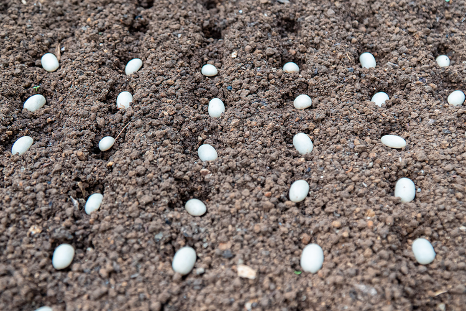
Along the viewing direction, how far away is the white seed seen at 184,260 (cm)?
=> ~19.0 centimetres
what is distance of the surface at 241,160 to the camera
[cm]
=> ~21.5 centimetres
What distance is there between the surface at 185,226 and the white seed seen at 184,260 (cm)?
=> ~1.5 centimetres
